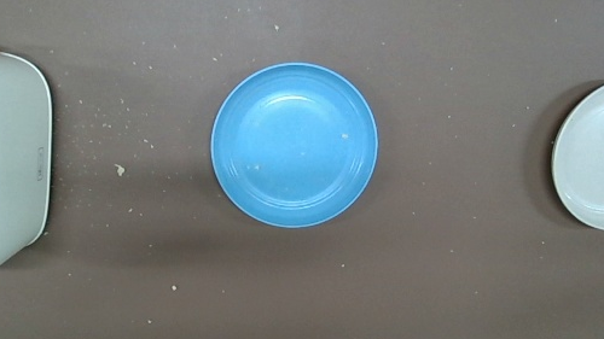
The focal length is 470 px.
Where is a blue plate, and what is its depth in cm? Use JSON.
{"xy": [294, 135], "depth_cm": 57.1}
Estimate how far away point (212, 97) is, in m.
0.562
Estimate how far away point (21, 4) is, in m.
0.527
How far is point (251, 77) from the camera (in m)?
0.537
